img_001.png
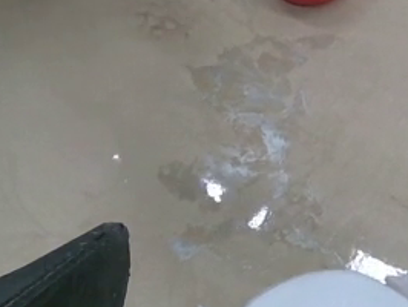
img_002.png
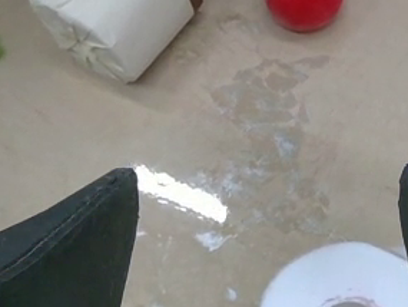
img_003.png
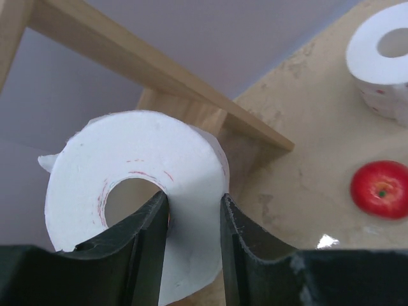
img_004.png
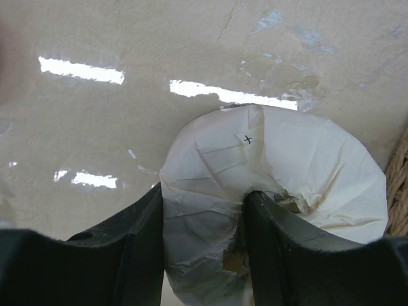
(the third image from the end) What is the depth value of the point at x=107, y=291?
12.8 cm
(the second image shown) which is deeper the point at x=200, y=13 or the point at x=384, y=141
the point at x=200, y=13
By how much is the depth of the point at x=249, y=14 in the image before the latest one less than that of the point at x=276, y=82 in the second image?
8.7 cm
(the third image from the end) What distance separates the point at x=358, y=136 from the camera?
47.6 cm
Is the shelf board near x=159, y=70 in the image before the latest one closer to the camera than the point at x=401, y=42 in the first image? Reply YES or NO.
YES
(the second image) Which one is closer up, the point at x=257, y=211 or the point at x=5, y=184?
the point at x=257, y=211
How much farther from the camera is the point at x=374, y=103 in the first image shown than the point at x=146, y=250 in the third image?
35.4 cm
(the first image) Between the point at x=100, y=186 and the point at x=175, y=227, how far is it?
6.9 cm
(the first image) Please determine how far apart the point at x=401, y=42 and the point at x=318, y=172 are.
12.3 cm
